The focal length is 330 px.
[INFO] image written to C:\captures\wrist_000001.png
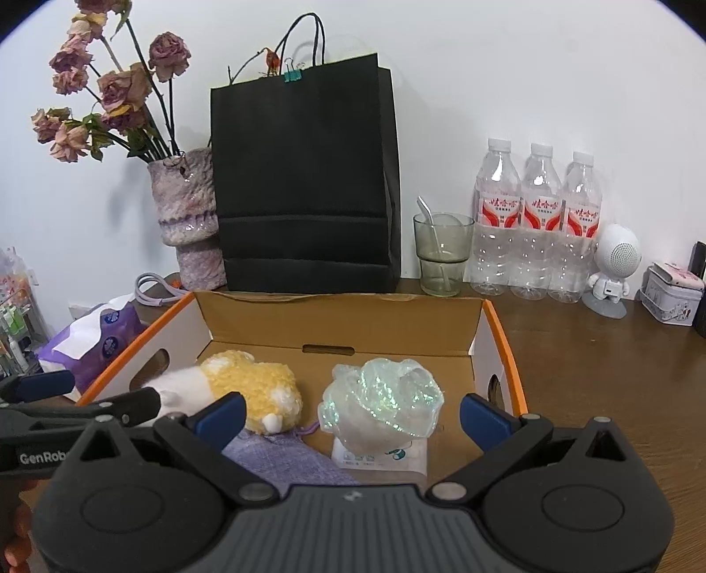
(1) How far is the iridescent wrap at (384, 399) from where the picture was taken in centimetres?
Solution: 17.3 centimeters, roughly.
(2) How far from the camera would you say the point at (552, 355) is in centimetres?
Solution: Approximately 32.9 centimeters.
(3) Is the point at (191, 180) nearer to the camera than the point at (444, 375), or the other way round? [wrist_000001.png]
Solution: The point at (444, 375) is closer.
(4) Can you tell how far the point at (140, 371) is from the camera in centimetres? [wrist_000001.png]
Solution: Maybe 26.9 centimeters.
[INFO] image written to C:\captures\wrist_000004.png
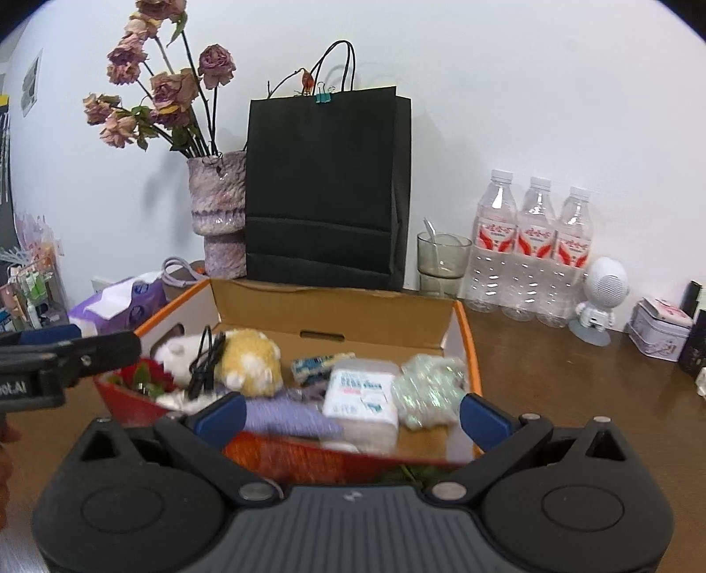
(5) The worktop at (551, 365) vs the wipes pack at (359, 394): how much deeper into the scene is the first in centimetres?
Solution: It's 10.8 centimeters deeper.
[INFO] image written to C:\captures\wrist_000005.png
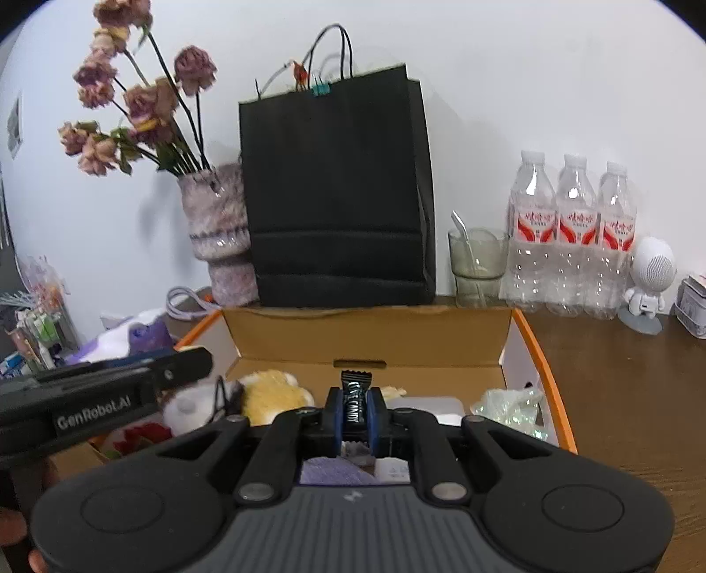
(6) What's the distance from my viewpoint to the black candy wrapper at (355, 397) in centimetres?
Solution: Estimated at 13.2 centimeters.
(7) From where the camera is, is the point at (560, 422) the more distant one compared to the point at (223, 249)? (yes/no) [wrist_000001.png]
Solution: no
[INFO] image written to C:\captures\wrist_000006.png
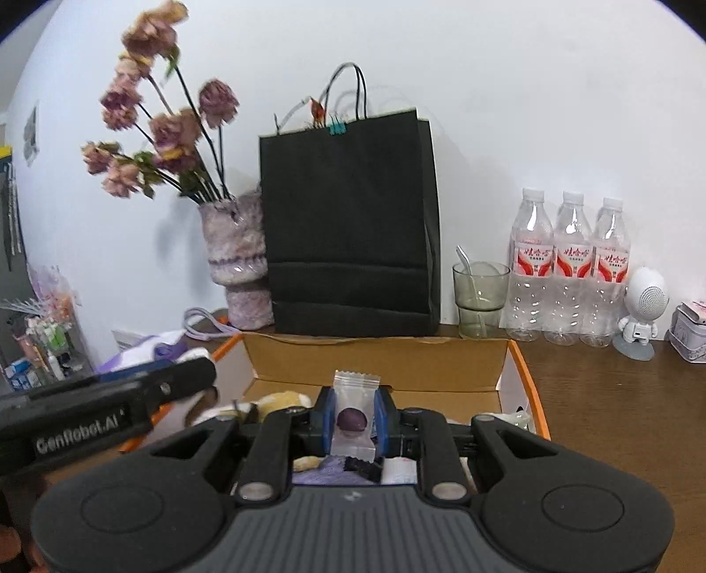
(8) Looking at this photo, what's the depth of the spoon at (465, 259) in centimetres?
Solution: It's 49.2 centimeters away.
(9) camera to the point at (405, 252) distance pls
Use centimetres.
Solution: It's about 40.6 centimeters away.
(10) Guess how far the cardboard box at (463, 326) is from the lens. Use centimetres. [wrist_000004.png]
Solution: I'd say 31.5 centimeters.
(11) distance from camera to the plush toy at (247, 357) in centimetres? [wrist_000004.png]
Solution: Maybe 26.8 centimeters.
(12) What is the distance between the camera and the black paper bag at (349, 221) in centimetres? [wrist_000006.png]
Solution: Depth: 42.9 centimeters.
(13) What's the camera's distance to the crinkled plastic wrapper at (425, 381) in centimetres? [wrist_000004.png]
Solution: Somewhere near 24.8 centimeters.
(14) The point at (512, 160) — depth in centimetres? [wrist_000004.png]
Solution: Its depth is about 42.6 centimeters.
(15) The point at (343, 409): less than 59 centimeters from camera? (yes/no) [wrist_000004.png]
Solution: yes
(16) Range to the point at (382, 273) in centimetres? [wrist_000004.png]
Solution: I'd estimate 46.6 centimeters.
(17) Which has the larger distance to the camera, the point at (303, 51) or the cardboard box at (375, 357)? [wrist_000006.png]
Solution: The point at (303, 51) is the more distant one.
